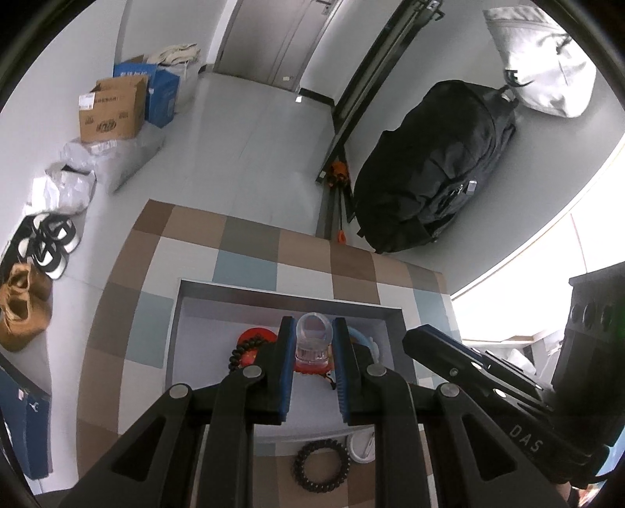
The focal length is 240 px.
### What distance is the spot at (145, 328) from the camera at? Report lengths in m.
Roughly 0.159 metres.

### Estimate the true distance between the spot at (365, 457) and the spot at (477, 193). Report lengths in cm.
It's about 51.0 centimetres.

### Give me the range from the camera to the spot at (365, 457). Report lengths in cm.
About 16.7 centimetres from the camera.

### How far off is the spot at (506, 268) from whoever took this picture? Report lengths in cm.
35.8 centimetres, roughly.

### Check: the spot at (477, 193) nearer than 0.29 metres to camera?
No

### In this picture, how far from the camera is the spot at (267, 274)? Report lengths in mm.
241 millimetres or so.

